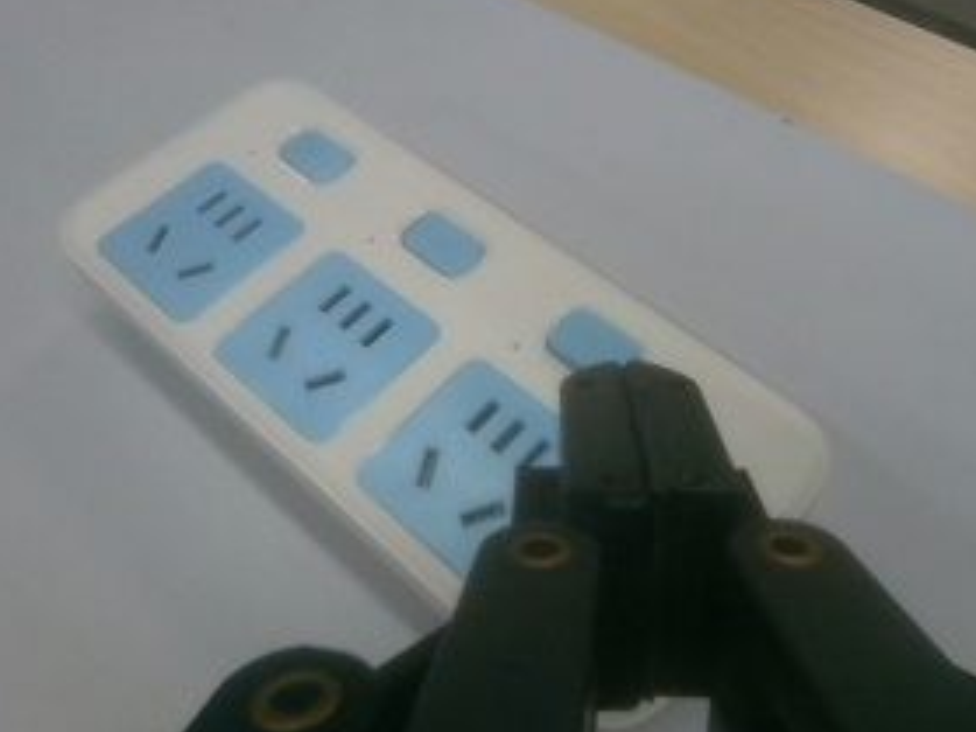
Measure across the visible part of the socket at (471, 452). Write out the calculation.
Real size ≈ 3.5 cm
Edges: (404, 527), (528, 389)
Size in the image = √((528 − 404)² + (527 − 389)²) = 186 px
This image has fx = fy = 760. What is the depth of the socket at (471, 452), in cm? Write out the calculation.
Distance = focal length × real size / size in the image = 760 × 3.5 / 186 = 14.3 cm
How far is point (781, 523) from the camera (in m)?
0.075
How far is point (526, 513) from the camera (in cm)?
8.6
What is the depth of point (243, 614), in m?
0.156
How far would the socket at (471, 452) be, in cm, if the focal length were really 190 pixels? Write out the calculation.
Distance = focal length × real size / size in the image = 190 × 3.5 / 186 = 3.6 cm
